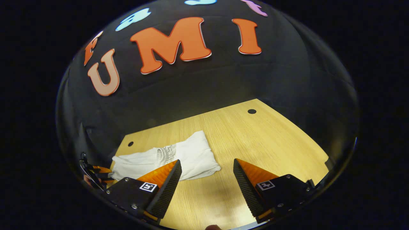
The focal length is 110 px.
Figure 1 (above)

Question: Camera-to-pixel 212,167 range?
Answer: roughly 31.5 cm

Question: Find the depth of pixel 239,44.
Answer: roughly 40.9 cm

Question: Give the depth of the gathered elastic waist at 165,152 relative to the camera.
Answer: roughly 35.0 cm

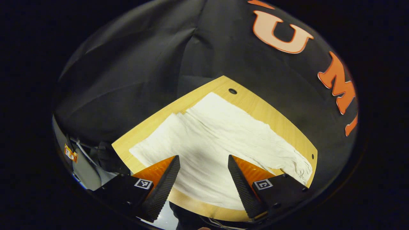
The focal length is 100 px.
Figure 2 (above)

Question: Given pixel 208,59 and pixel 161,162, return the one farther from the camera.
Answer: pixel 208,59

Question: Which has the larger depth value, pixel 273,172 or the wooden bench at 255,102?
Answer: the wooden bench at 255,102

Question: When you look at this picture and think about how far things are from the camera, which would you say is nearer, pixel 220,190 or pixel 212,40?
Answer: pixel 220,190

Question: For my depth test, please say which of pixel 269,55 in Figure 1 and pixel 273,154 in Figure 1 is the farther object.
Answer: pixel 269,55 in Figure 1

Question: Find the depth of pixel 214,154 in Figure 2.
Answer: roughly 30.0 cm

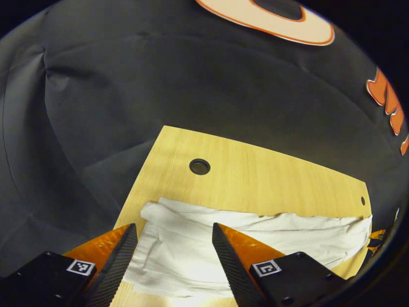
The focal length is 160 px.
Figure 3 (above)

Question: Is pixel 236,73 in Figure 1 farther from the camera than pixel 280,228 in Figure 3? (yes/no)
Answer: yes

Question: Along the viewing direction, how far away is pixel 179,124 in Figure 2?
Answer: roughly 34.3 cm

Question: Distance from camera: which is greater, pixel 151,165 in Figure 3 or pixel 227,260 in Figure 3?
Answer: pixel 151,165 in Figure 3

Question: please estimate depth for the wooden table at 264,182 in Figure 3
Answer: roughly 43.0 cm

